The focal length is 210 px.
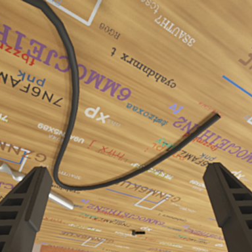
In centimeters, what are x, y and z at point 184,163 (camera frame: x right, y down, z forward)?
(6.7, 4.4, 24.1)

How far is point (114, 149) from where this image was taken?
22.1 centimetres

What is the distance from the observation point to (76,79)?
156mm

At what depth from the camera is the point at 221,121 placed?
19.6 centimetres

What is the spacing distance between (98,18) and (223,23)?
3.21 inches

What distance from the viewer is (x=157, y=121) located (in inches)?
7.64

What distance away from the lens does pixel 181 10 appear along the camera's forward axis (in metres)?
0.131

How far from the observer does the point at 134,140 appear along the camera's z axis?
21.2cm

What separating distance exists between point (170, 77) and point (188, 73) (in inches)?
0.52

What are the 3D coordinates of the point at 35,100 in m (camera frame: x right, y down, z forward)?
(-0.076, -0.021, 0.175)

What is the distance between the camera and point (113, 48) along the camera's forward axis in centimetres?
14.6

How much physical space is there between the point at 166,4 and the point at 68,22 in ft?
0.205

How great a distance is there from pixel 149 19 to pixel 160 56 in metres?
0.027

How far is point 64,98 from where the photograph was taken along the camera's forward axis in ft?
0.570

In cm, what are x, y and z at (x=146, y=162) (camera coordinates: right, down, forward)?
(2.3, 4.2, 23.7)

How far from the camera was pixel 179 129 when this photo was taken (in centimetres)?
20.3
